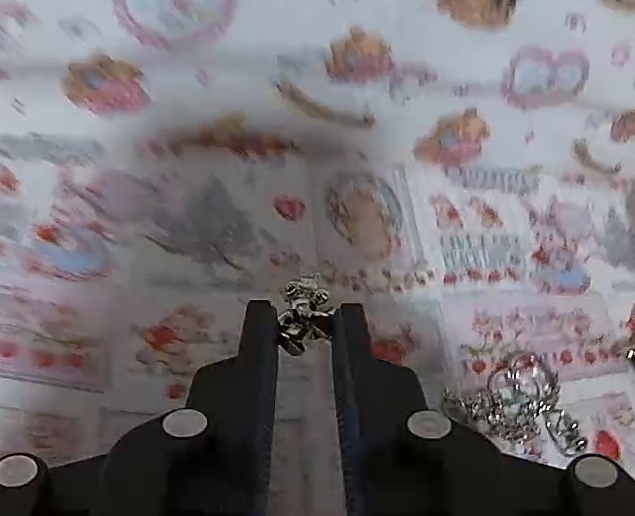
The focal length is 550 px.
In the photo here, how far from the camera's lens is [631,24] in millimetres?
162

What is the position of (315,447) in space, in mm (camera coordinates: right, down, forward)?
(0, 51, 143)

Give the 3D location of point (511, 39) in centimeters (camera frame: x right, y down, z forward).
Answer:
(6.6, -7.1, 16.5)

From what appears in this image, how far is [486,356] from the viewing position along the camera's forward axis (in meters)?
0.17

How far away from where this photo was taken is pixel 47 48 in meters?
0.15

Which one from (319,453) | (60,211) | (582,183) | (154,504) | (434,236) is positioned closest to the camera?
(154,504)

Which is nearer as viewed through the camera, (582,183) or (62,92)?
(62,92)

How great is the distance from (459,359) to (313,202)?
72 millimetres

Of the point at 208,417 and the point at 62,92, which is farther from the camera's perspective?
the point at 62,92

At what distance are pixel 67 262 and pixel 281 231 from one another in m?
0.07

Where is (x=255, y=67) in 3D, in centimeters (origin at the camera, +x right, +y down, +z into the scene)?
(-1.9, -6.0, 16.6)

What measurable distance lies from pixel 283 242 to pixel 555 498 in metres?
0.12

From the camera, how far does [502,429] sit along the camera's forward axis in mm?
154

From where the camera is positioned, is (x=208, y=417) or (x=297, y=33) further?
(x=297, y=33)

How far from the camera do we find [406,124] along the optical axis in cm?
19.4

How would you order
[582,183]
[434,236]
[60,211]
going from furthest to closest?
1. [582,183]
2. [434,236]
3. [60,211]

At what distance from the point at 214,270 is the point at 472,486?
0.12 metres

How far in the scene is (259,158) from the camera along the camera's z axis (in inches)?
7.65

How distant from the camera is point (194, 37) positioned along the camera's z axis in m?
0.15

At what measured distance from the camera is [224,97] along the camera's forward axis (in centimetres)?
17.5

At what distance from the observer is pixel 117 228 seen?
0.544 ft

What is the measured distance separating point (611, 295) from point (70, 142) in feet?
0.70

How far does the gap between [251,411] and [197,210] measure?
4.09 inches
